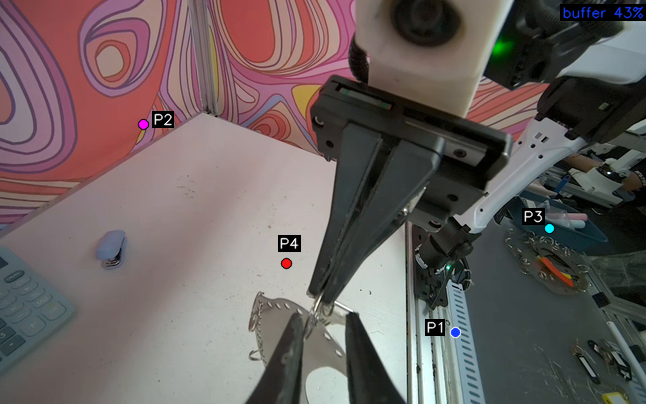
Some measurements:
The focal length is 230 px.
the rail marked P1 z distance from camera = 17.3 inches
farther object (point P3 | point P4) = Point P3
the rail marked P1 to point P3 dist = 19.6 inches
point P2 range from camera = 23.5 inches
